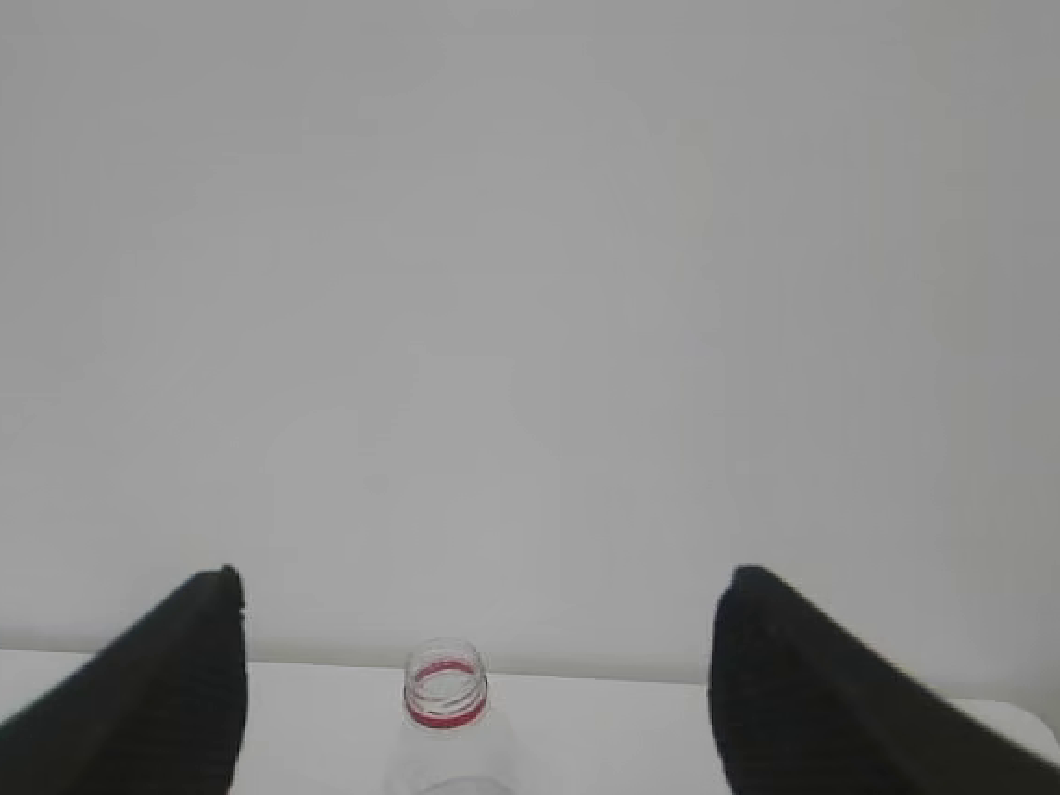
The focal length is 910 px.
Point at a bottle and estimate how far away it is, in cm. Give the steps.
Pixel: (449, 781)
Edges: (391, 765), (517, 765)
Size in the image = 517 - 391 = 126 px
Real size ≈ 4.9 cm
Distance from the camera = focal length × real size / size in the image = 910 × 4.9 / 126 = 35.4 cm
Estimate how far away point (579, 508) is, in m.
0.57
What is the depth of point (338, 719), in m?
0.59
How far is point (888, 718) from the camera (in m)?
0.08
